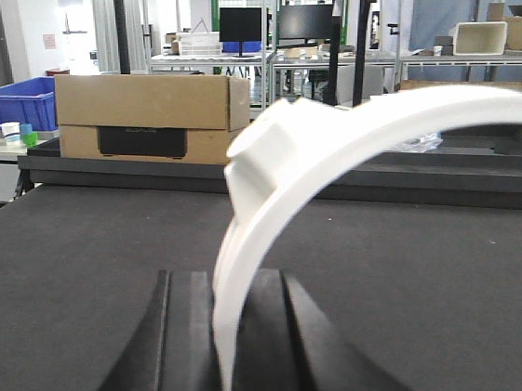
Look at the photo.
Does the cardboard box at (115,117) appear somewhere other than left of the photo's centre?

No

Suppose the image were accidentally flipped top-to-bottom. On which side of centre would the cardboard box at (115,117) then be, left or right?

Left

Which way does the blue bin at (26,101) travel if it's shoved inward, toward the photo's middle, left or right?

Right

